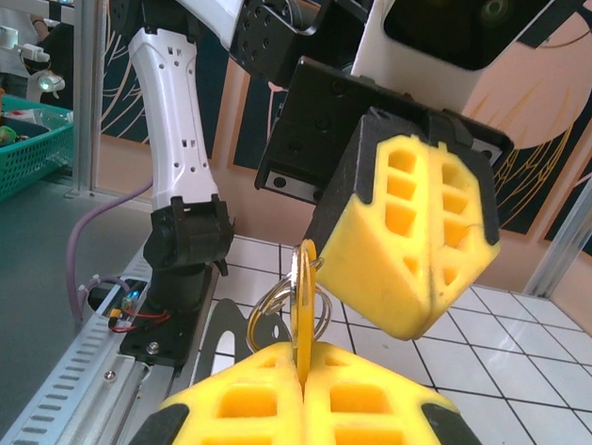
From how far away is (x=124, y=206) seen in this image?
27.37 inches

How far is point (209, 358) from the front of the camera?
0.416 meters

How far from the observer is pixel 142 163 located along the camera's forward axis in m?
0.722

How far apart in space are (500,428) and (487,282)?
495mm

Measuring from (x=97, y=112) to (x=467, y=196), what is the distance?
0.717 m

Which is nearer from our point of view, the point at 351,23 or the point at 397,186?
the point at 397,186

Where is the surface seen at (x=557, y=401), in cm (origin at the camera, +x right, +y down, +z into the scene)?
(35.7, 24.3, 50.1)

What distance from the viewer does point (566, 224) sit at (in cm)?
80.6

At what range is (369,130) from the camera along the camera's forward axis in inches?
4.86

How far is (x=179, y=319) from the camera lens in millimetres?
447

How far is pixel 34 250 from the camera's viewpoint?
51.0 centimetres

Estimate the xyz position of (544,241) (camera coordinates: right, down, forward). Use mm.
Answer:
(559, 44, 831)

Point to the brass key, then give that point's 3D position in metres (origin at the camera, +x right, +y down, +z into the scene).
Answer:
(303, 312), at (0.002, 0.019, 0.077)

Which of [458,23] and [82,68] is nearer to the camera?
[458,23]

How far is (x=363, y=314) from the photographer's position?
0.109 metres

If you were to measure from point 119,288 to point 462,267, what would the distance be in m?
0.478

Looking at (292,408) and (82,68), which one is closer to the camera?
(292,408)

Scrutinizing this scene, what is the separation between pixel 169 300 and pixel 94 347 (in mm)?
91
